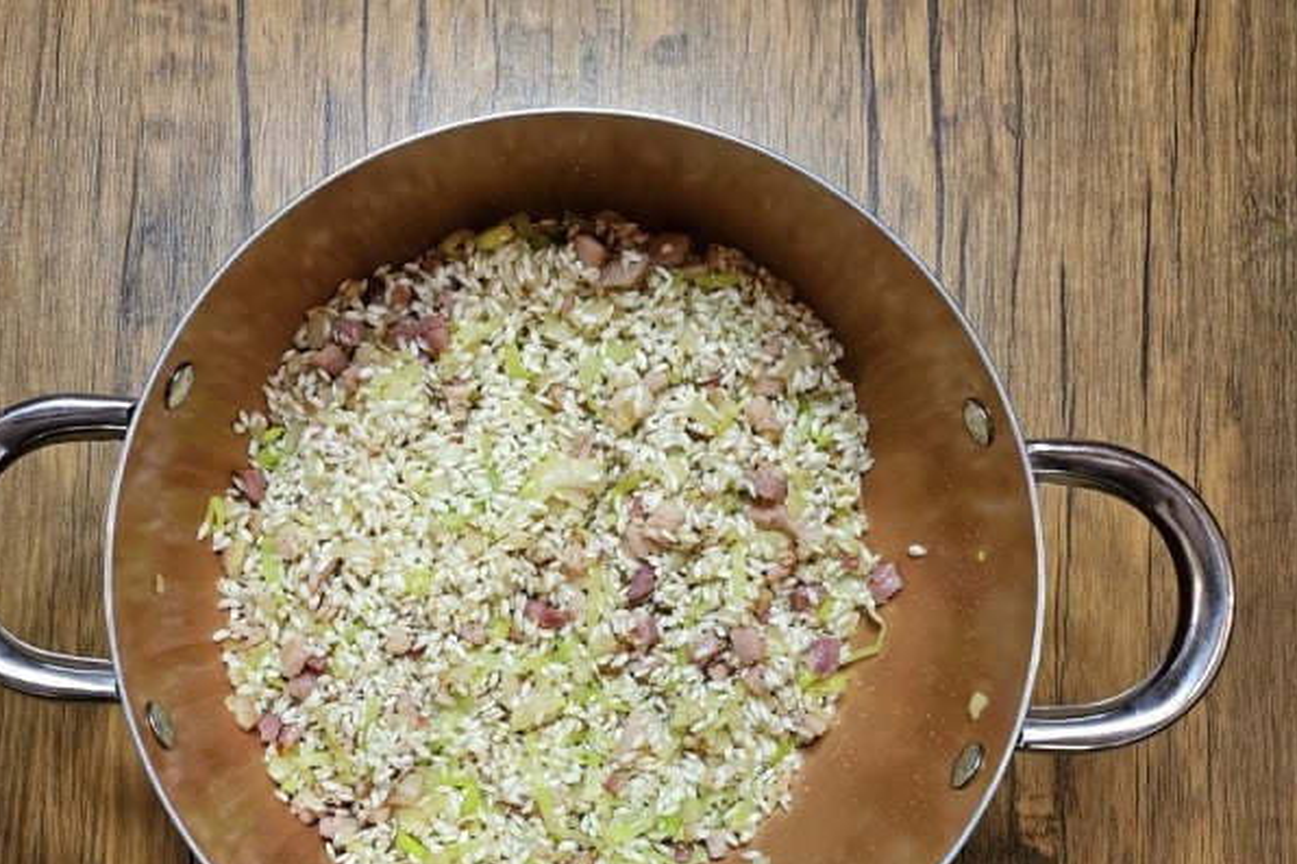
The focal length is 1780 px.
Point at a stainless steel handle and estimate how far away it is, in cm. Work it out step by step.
Pixel: (1193, 599)
Endpoints: (1141, 738), (1147, 460)
Span in the image = √((1147 - 1141)² + (738 - 460)²) = 278 px
Physical span ≈ 8.0 cm
Distance from the camera = focal length · physical span / span in the image = 1780 · 8.0 / 278 = 51.2 cm
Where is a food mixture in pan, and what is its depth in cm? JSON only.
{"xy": [547, 569], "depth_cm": 57.1}
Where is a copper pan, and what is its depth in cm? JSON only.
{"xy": [858, 764], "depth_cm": 57.7}
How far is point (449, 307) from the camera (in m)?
0.582
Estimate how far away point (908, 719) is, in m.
0.572
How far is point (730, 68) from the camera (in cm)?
59.5
